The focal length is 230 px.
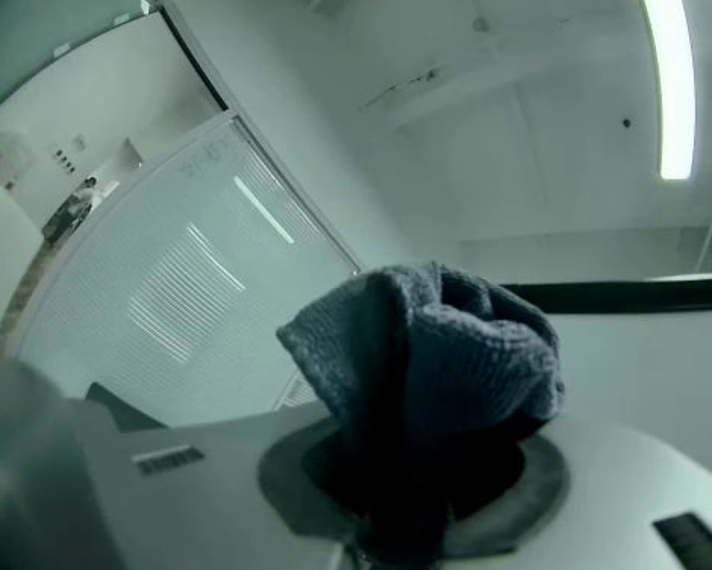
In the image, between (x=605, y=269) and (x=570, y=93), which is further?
(x=605, y=269)

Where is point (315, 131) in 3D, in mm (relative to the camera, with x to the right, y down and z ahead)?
(-317, -1030, 1404)

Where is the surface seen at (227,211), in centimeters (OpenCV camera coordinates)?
(-69.8, -37.8, 117.4)

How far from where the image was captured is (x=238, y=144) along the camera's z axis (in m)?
1.155

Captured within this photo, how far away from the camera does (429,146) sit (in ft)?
6.237

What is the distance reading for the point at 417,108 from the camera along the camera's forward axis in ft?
5.263

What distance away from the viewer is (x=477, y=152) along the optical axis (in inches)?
65.84

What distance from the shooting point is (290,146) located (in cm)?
131.4

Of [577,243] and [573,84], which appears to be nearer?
[573,84]

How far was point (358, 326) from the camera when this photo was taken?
0.215ft

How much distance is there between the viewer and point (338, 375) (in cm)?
6.1

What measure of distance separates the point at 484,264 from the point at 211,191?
2536mm

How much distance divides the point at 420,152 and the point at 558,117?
130.3cm

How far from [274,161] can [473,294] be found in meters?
1.493

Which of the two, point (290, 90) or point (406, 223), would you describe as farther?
point (406, 223)

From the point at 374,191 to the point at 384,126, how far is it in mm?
651

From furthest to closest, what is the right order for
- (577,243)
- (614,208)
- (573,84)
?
(577,243) > (614,208) > (573,84)

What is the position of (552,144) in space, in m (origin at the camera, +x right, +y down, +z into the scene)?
(1.535, -1.174, 1.220)

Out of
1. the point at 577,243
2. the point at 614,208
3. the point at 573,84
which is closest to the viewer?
the point at 573,84

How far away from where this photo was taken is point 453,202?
2240 millimetres

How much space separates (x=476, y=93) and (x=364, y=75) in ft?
3.174

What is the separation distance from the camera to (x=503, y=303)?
0.072 m

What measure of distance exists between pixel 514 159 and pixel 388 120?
120.8 centimetres
